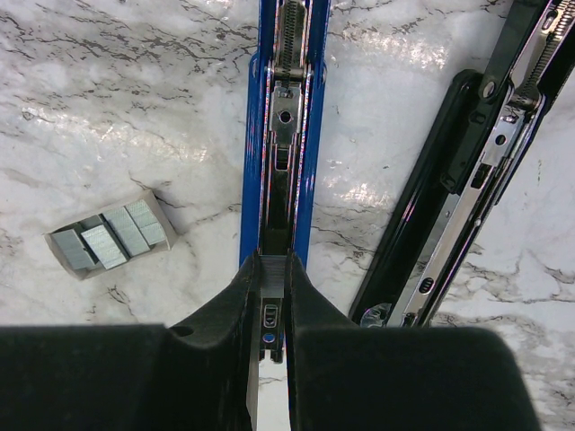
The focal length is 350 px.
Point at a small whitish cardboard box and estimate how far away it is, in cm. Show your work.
Location: (146, 197)
Endpoints: (55, 258), (165, 217)
Size in the image = sqrt((165 - 55)^2 + (258 - 217)^2) = 117 px
Actual size: about 5.8 cm
Depth = focal length * actual size / size in the image = 350 * 5.8 / 117 = 17.4 cm
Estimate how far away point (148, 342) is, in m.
0.035
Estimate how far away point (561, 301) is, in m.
0.205
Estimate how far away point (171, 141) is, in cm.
16.2
